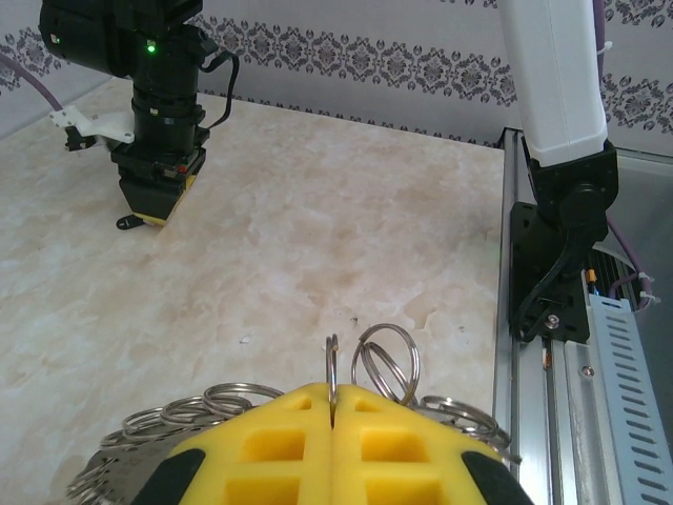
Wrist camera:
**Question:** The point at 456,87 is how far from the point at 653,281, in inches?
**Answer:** 15 inches.

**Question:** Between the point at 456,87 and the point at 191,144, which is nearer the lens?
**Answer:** The point at 191,144.

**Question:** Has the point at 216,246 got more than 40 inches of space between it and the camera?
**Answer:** No.

